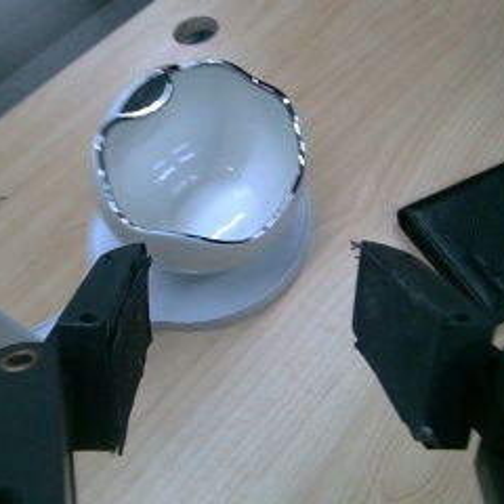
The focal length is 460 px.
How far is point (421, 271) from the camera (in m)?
0.088
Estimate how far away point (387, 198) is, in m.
0.335
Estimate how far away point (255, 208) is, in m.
0.333
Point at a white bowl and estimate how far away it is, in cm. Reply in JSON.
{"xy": [198, 162], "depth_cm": 34.2}
